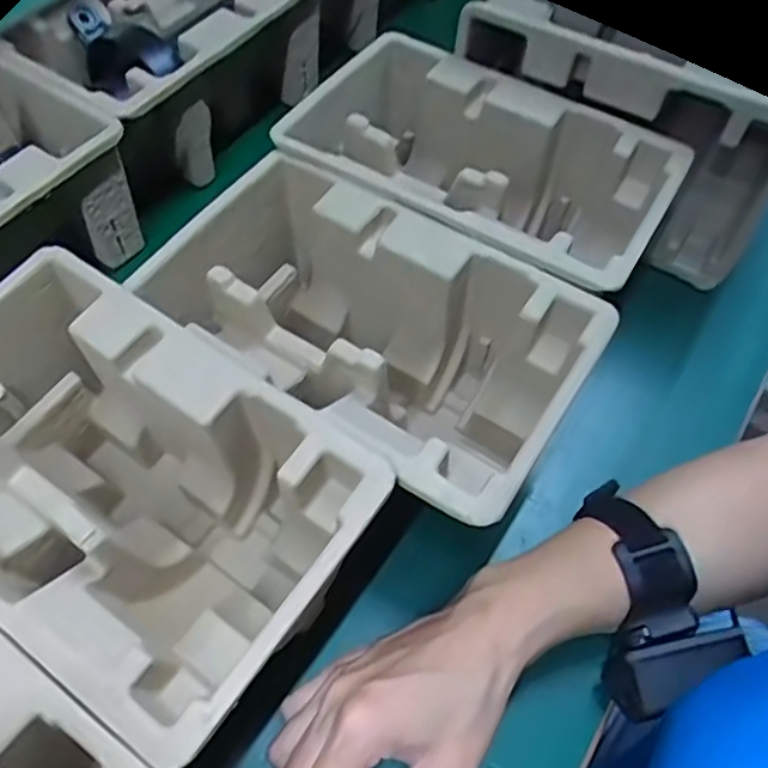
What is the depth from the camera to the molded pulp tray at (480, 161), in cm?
44.2
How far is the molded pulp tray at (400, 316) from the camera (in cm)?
38.8
